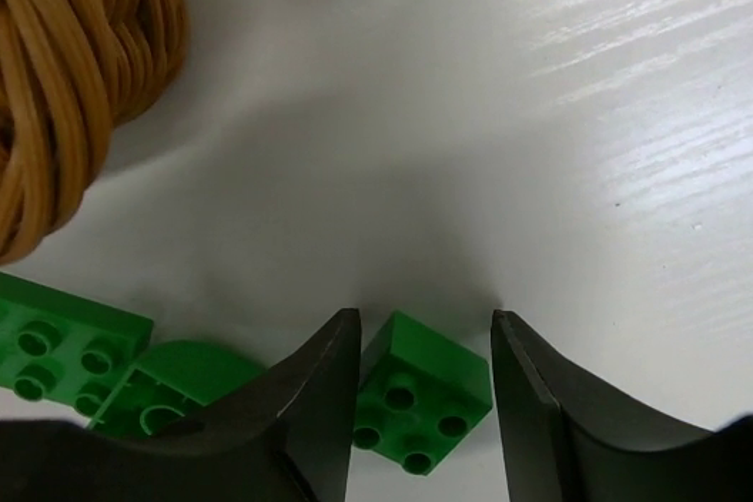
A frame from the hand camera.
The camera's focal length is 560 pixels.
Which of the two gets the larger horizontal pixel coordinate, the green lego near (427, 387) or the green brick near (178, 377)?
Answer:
the green lego
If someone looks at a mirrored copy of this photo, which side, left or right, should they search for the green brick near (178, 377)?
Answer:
right
